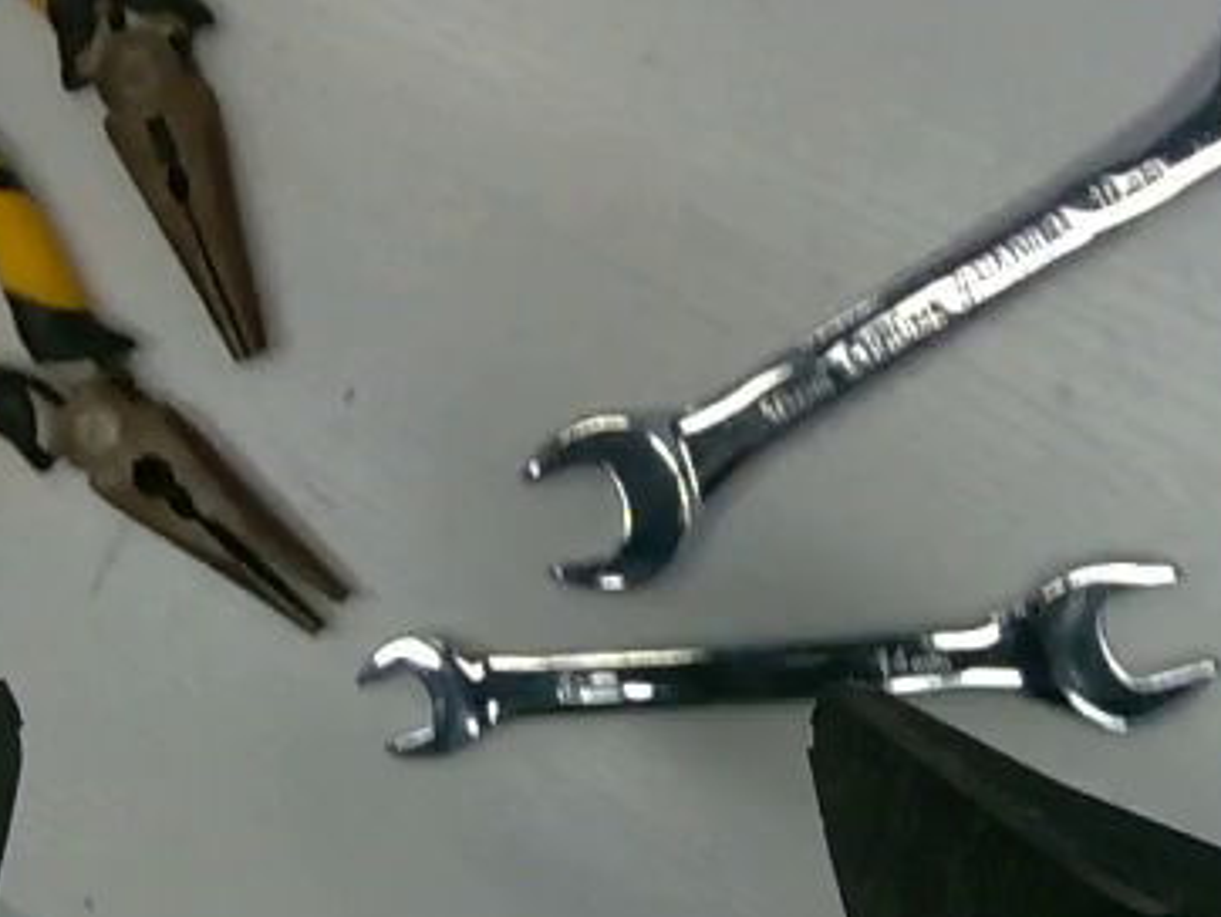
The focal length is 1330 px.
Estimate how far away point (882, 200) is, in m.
0.232
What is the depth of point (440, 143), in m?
0.254
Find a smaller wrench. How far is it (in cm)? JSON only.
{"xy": [1040, 652], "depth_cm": 22.7}
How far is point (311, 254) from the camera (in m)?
0.262
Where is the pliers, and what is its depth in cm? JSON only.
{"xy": [143, 456], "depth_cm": 26.5}
